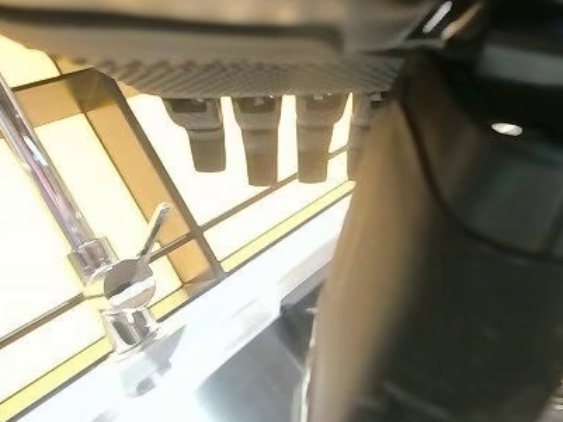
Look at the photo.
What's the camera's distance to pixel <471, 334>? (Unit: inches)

approximately 2.2 inches

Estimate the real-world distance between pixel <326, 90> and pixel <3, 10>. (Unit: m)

approximately 0.049 meters

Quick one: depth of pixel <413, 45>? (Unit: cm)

approximately 5.7 centimeters

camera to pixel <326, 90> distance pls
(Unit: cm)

approximately 7.7 centimeters

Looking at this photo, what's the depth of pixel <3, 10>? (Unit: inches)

approximately 2.1 inches

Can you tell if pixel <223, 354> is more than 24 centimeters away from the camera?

yes

